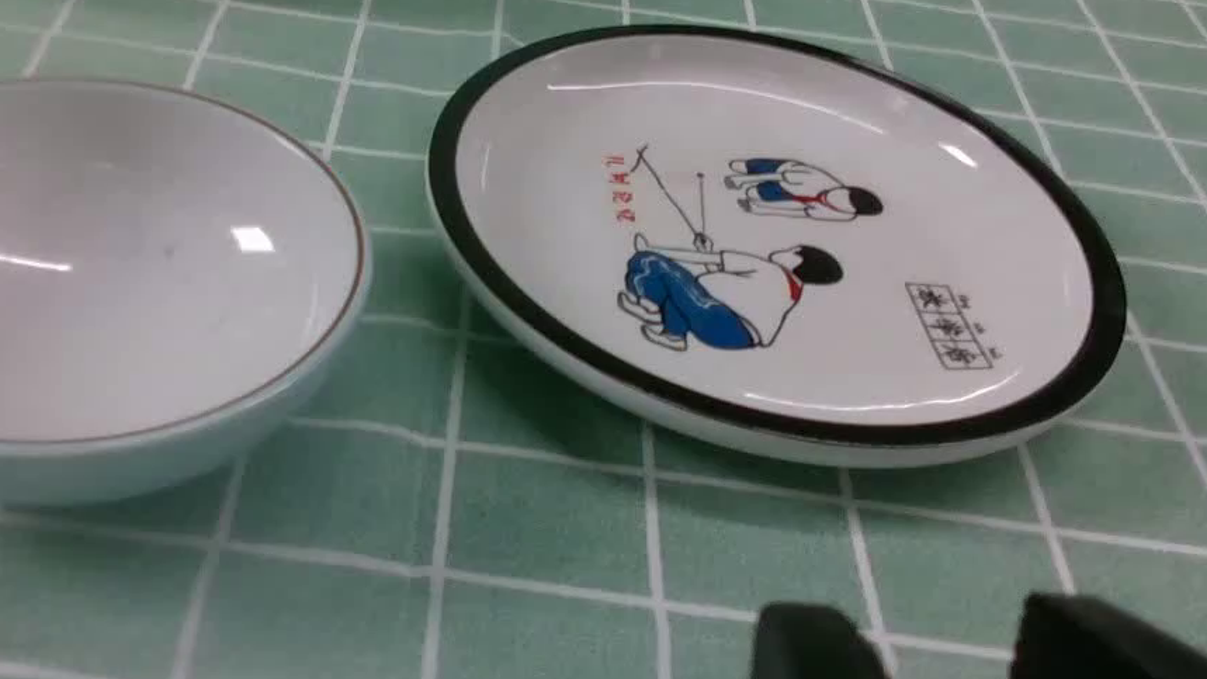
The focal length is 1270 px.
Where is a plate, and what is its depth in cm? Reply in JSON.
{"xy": [759, 236], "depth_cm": 35.6}
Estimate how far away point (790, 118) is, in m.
0.401
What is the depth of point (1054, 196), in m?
0.355
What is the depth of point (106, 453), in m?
0.228
